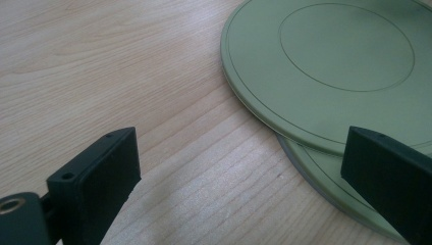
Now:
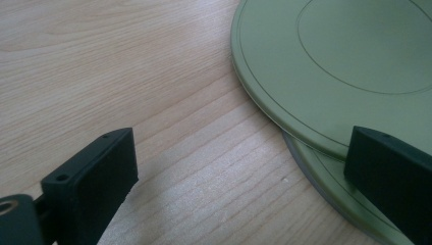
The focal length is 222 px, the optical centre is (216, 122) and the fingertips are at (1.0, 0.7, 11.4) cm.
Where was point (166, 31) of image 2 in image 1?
[165, 46]
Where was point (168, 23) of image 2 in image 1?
[167, 40]
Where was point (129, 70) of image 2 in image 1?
[134, 85]
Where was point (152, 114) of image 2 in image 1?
[157, 124]
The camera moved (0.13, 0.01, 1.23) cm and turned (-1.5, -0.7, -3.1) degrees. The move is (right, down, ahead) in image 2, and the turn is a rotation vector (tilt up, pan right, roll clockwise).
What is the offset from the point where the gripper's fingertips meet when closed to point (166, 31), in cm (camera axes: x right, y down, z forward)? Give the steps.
Same point in image 1: (165, 46)
Lens distortion: small
Corrected for the turn = (165, 46) rotated by (1.5, 0.7, 3.1) degrees = (172, 37)
Disparity in x = 172 − 166 = 6 px, too small to triangulate
Estimated depth ≈ 15.4 cm
Right of the camera = (x − centre x) × depth ÷ focal length = (166 − 216) × 15.4 ÷ 222 = -3.5 cm
Down from the camera = (y − centre y) × depth ÷ focal length = (31 − 122) × 15.4 ÷ 222 = -6.3 cm
From the fingertips = (right, down, depth) − fingertips = (-3.5, -6.3, 15.4) − (1.0, 0.7, 11.4) = (-4.5, -7.0, 4.0) cm
Is that point where the fingertips would close? no
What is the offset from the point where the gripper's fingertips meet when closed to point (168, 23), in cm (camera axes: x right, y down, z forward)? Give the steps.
Same point in image 1: (167, 40)
Lens distortion: small
Corrected for the turn = (167, 40) rotated by (1.5, 0.7, 3.1) degrees = (174, 31)
Disparity in y = 31 − 23 = 8 px, too small to triangulate
Estimated depth ≈ 15.7 cm
Right of the camera = (x − centre x) × depth ÷ focal length = (168 − 216) × 15.7 ÷ 222 = -3.4 cm
Down from the camera = (y − centre y) × depth ÷ focal length = (23 − 122) × 15.7 ÷ 222 = -7.0 cm
From the fingertips = (right, down, depth) − fingertips = (-3.4, -7.0, 15.7) − (1.0, 0.7, 11.4) = (-4.4, -7.7, 4.3) cm
Is that point where the fingertips would close? no
